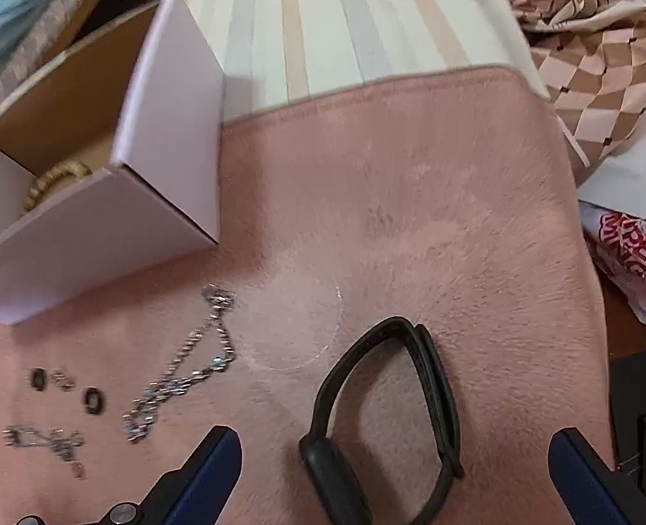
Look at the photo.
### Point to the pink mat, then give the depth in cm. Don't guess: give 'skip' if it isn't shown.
(x=410, y=208), 15.8 cm

